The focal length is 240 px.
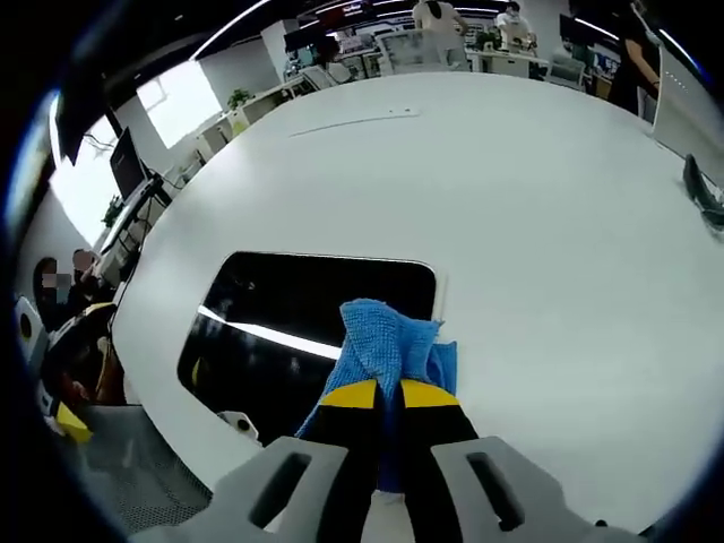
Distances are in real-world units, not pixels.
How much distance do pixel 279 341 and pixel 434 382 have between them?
11.5 cm

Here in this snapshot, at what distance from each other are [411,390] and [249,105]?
4.078 metres

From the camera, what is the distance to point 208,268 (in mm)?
249

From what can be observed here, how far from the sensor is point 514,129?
0.285 meters

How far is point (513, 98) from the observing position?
384 mm

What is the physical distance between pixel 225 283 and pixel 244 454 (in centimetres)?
17.0

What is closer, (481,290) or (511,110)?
(481,290)

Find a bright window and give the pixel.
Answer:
(181, 102)

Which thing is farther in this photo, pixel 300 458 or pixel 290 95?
pixel 290 95

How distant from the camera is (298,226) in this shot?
0.242 meters

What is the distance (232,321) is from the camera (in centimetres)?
18.6

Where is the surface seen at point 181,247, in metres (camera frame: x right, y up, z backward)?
(-0.336, 0.049, -0.313)

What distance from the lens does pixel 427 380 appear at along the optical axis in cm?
10.5

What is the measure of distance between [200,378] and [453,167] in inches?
13.41

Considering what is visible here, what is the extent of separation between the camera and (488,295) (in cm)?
15.1

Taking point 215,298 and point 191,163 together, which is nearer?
point 215,298

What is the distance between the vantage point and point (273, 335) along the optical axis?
168 mm

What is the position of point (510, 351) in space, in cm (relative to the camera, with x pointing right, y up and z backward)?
(8.6, -4.8, -12.6)
